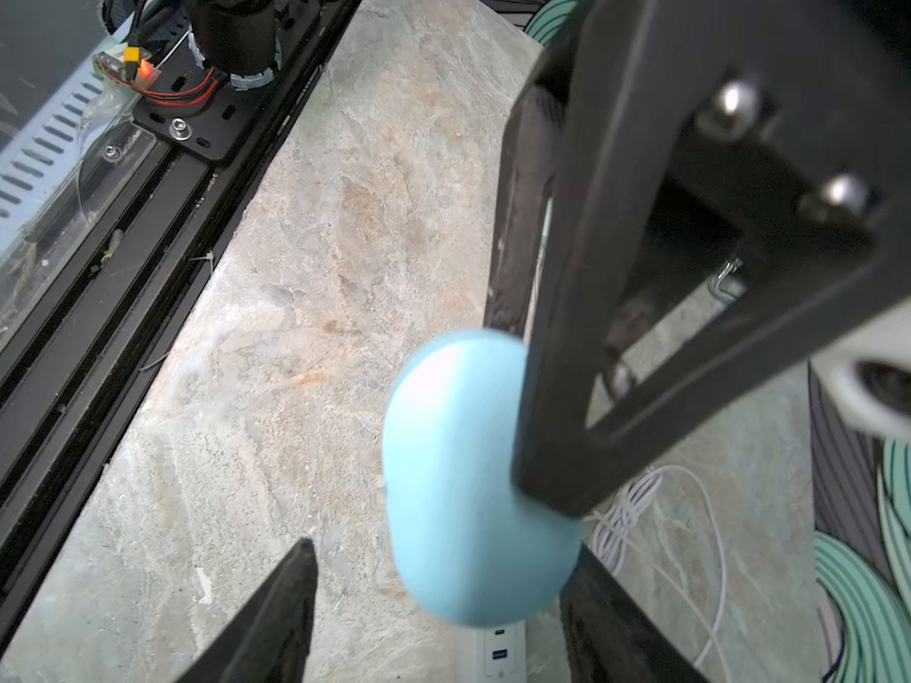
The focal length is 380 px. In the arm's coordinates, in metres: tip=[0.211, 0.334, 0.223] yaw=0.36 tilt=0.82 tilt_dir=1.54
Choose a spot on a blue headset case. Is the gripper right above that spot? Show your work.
Blue headset case: pixel (462, 474)
Where the gripper would land: (430, 556)
Error right in the image ≈ -0.006 m (measured in the arm's xy plane; from this camera angle, the point appears right of the landing spot)
Error up in the image ≈ 0.019 m
Image right, in the arm's axes = (cos(yaw), sin(yaw)) = (cos(0.36), sin(0.36)) = (0.936, 0.352)
Image up, in the arm's axes = (-sin(yaw), cos(yaw)) = (-0.352, 0.936)
Move = error right × image right + error up × image up = -0.006 × (0.936, 0.352) + 0.019 × (-0.352, 0.936) = (-0.012, 0.016) m
New position = tip + move = (0.211, 0.334) + (-0.012, 0.016) = (0.199, 0.350) m
Length of the move = √((-0.012)² + 0.016²) = 0.02000 m
Lined up (within 0.02 m)? 0.02000 ≥ 0.02, so no
